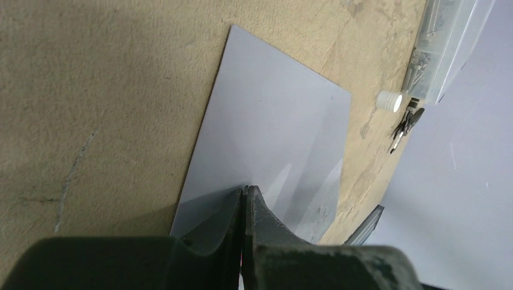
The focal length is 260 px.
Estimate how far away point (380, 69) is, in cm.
25.5
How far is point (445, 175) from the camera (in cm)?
58.3
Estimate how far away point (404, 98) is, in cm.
39.1
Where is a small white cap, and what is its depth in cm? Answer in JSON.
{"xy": [389, 99], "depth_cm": 27.8}
